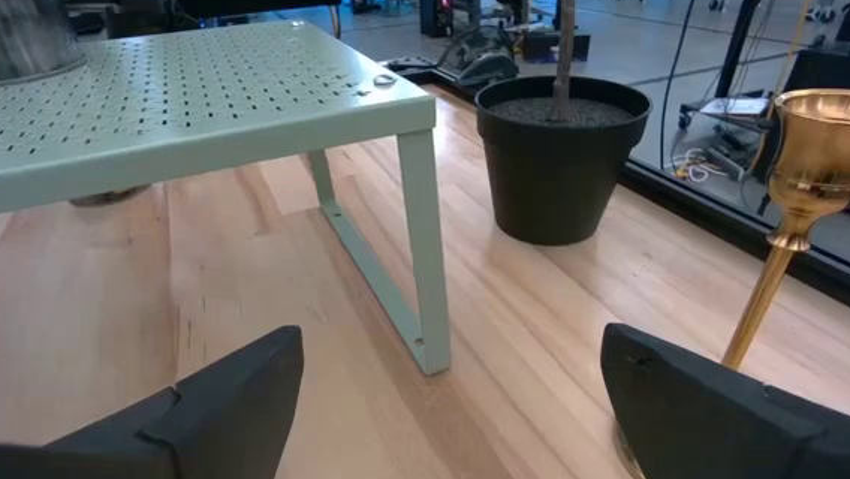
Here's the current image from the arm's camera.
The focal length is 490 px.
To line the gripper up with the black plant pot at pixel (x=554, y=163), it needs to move 8 cm to the right.
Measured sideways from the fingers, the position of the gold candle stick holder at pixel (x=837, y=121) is 10 cm to the right.
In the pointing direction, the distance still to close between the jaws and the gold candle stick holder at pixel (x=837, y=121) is 3 cm.
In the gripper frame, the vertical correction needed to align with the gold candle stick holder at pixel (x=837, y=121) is 5 cm up.
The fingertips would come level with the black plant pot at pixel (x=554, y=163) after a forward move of 22 cm.
